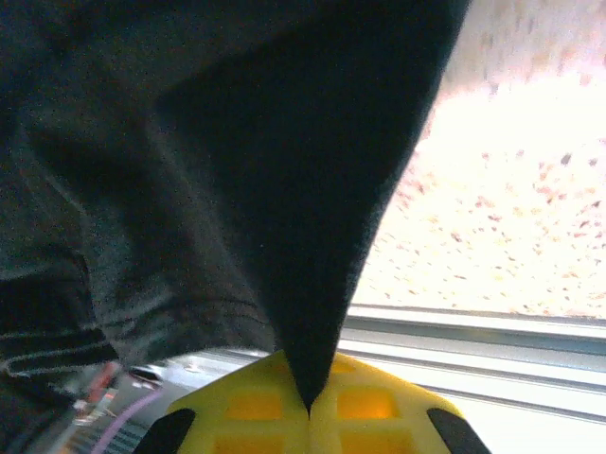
> which is deeper the black cloth at (x=284, y=189) or the spot at (x=495, y=39)
The black cloth at (x=284, y=189).
> which is deeper the spot at (x=279, y=123) or the spot at (x=307, y=384)
The spot at (x=279, y=123).
> which is deeper the spot at (x=381, y=161) or the spot at (x=419, y=248)
The spot at (x=419, y=248).
